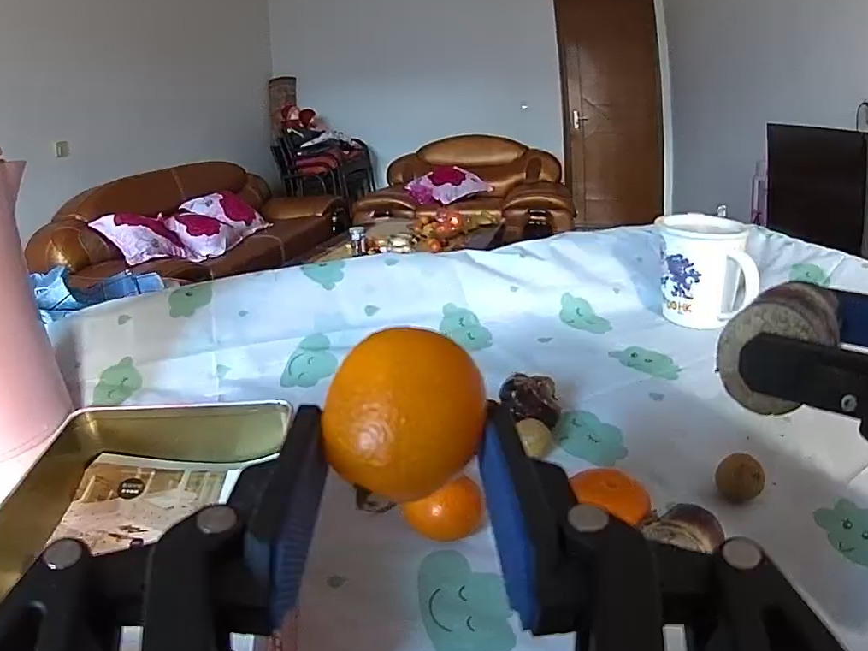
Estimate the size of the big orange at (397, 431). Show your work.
True size ≈ 3.7 cm
Edge pixels: (374, 492), (436, 332)
Size in pixels = √((436 - 374)² + (492 - 332)²) = 172 px
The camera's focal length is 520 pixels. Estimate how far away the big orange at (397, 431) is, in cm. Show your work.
Distance from the camera = focal length × true size / size in pixels = 520 × 3.7 / 172 = 11.2 cm
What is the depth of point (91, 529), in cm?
23.5
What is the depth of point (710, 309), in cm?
43.4
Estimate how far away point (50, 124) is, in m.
2.302
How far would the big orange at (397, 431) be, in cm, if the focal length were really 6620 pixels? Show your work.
Distance from the camera = focal length × true size / size in pixels = 6620 × 3.7 / 172 = 142.4 cm
